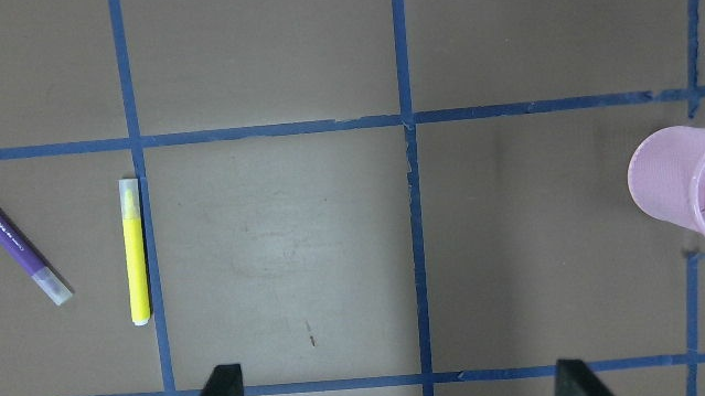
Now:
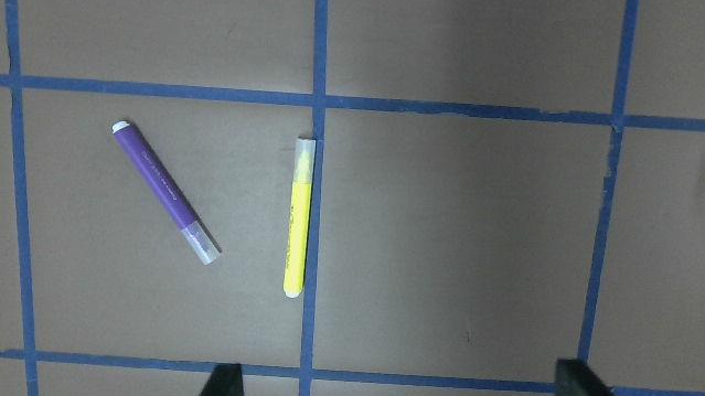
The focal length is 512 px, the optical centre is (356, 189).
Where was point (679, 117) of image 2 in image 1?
[464, 107]
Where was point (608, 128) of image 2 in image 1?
[401, 127]
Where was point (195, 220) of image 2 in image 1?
[45, 265]
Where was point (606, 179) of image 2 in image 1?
[409, 174]
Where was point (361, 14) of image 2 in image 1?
[158, 61]
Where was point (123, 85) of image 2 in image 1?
out of view
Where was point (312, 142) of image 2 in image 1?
[134, 181]
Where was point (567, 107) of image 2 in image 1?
[359, 114]
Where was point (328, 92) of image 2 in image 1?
[142, 133]
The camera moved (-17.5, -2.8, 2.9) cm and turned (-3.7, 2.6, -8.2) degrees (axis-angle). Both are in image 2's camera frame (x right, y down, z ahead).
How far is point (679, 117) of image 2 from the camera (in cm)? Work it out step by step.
Same point in image 1: (464, 107)
Lens distortion: small
Corrected for the turn = (464, 107) rotated by (3.7, -2.6, 8.2) degrees = (454, 88)
Shift in x = 454 − 679 = -225 px
Pixels from centre = 454 − 356 = 98 px
Depth = (focal length × move right − pixels from centre × move ahead) ÷ shift = (512 × (-17.5) − 98 × 2.9) ÷ (-225) = (-8960 − 284.2) ÷ (-225) = -9244.2 ÷ (-225) = 41.1 cm
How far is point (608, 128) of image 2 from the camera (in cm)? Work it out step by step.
Same point in image 1: (401, 127)
Lens distortion: small
Corrected for the turn = (401, 127) rotated by (3.7, -2.6, 8.2) degrees = (389, 99)
Shift in x = 389 − 608 = -219 px
Pixels from centre = 389 − 356 = 33 px
Depth = (focal length × move right − pixels from centre × move ahead) ÷ shift = (512 × (-17.5) − 33 × 2.9) ÷ (-219) = (-8960 − 95.7) ÷ (-219) = -9055.7 ÷ (-219) = 41.4 cm
